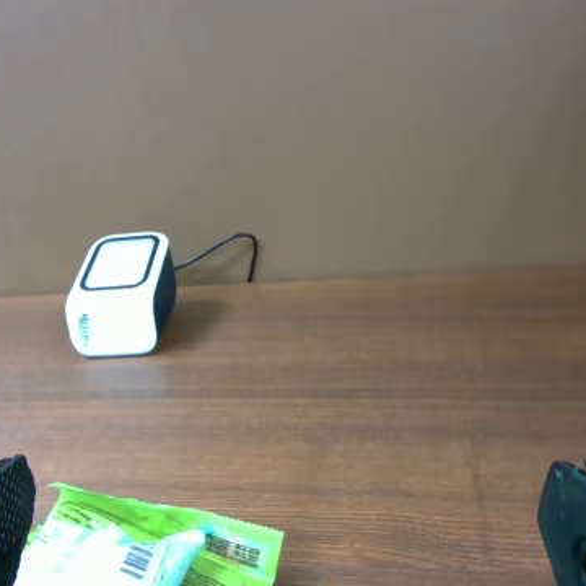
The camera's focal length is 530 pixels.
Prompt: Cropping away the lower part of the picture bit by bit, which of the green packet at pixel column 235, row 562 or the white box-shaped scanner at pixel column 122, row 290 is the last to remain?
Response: The white box-shaped scanner

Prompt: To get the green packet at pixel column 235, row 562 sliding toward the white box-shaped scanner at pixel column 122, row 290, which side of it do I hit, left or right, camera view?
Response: Right

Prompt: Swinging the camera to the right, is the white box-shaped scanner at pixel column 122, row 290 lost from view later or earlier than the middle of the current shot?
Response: Earlier

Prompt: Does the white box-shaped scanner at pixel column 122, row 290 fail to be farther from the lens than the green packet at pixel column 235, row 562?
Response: No

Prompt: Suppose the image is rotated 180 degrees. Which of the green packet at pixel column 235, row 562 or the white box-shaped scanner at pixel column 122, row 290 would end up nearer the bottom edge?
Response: The white box-shaped scanner

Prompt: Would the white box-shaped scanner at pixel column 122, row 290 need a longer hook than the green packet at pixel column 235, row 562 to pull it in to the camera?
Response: Yes

